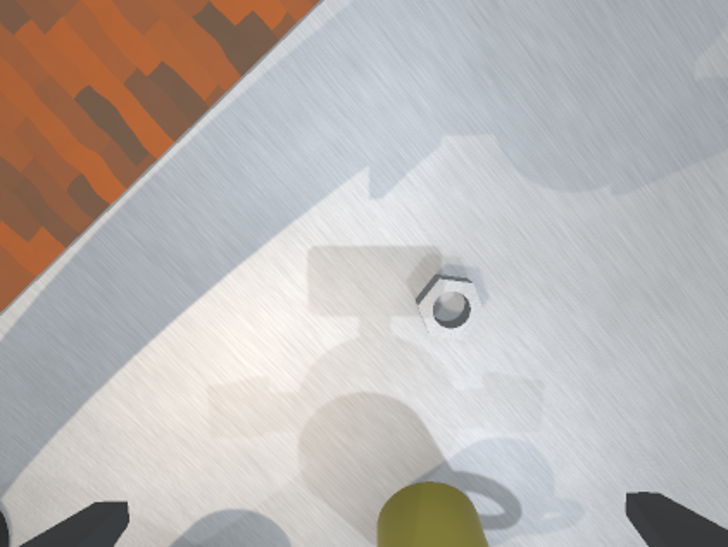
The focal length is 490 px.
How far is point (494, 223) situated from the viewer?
27.2 centimetres

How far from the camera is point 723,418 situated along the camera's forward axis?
28.7cm

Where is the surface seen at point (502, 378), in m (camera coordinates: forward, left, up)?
(0.285, -0.083, -0.063)

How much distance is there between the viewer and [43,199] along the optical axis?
3.211ft

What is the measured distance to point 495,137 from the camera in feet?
0.87

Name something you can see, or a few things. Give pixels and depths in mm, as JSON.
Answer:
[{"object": "nut", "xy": [461, 320], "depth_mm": 271}]

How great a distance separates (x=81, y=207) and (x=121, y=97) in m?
0.23

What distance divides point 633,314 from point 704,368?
0.06 metres

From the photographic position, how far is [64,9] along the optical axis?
92.9cm

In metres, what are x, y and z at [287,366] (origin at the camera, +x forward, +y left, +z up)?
(0.286, 0.044, -0.056)

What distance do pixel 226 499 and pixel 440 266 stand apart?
195 mm

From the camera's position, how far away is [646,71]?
259 mm

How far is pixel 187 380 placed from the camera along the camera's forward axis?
0.944 ft

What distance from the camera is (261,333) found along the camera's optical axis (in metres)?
0.28
